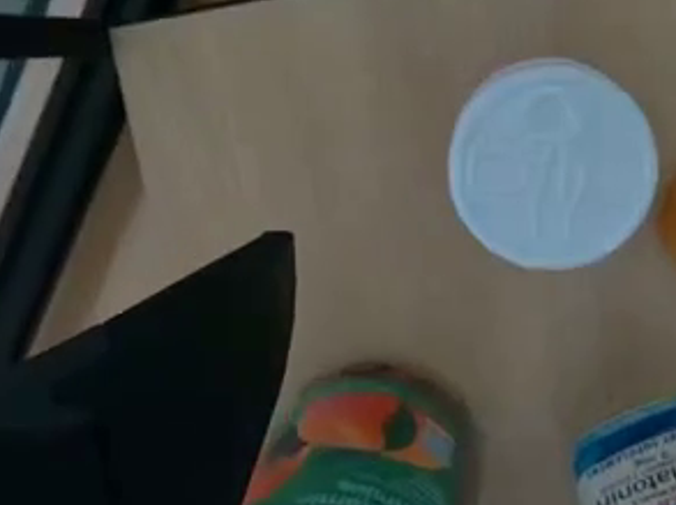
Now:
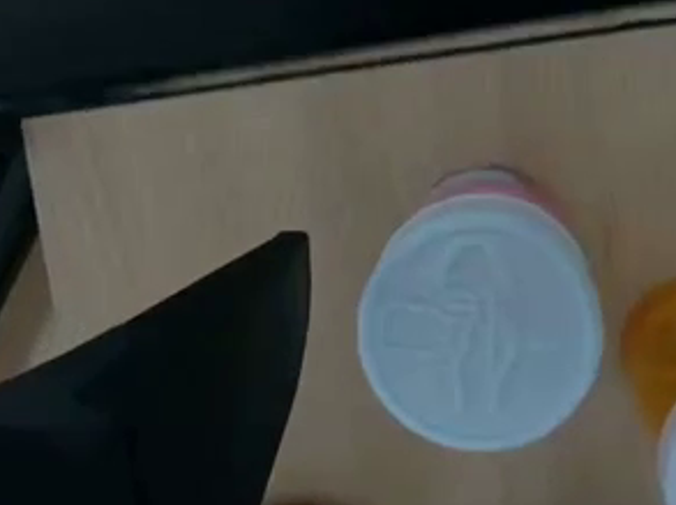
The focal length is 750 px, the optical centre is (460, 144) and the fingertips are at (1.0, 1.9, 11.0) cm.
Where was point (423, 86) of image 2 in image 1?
out of view
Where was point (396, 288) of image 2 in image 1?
[483, 133]
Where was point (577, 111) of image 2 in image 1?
[618, 5]
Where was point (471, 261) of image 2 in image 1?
[546, 108]
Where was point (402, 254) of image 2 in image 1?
[487, 106]
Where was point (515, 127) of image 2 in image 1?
[562, 22]
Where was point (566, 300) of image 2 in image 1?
[628, 139]
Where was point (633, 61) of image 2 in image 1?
out of view
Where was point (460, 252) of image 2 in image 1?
[537, 100]
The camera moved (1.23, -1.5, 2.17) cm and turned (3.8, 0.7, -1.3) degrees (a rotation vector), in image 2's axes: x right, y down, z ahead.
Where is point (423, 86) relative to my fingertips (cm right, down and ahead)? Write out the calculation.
Match in image 1: out of view, so can't triangulate
Estimated depth ≈ 18.8 cm
Right of the camera = (x - centre x) × depth / focal length = (423 - 460) × 18.8 / 750 = -0.9 cm
Down from the camera = (y - centre y) × depth / focal length = (86 - 144) × 18.8 / 750 = -1.5 cm
Offset = (right, down, depth) - fingertips = (-0.9, -1.5, 18.8) - (1.0, 1.9, 11.0) = (-1.9, -3.4, 7.8) cm
If I closed now, would that point be between the fingertips? no
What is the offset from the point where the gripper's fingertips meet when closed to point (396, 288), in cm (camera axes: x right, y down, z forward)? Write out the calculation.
Match in image 1: (483, 133)
Lens distortion: small
Without the rotation = (483, 133) rotated by (-3.8, -0.7, 1.3) degrees = (474, 183)
Parallax in y = 183 - 288 = -105 px
Pixels from centre = 183 - 144 = 39 px
Depth = (focal length × move down - pixels from centre × move ahead) / parallax = (750 × (-1.5) - 39 × 2.17) / (-105) = (-1125 - 84.63) / (-105) = -1209.63 / (-105) = 11.5 cm
Right of the camera = (x - centre x) × depth / focal length = (396 - 460) × 11.5 / 750 = -1.0 cm
Down from the camera = (y - centre y) × depth / focal length = (288 - 144) × 11.5 / 750 = 2.2 cm
Offset = (right, down, depth) - fingertips = (-1.0, 2.2, 11.5) - (1.0, 1.9, 11.0) = (-2.0, 0.3, 0.5) cm
If I closed now, would that point be between the fingertips? yes
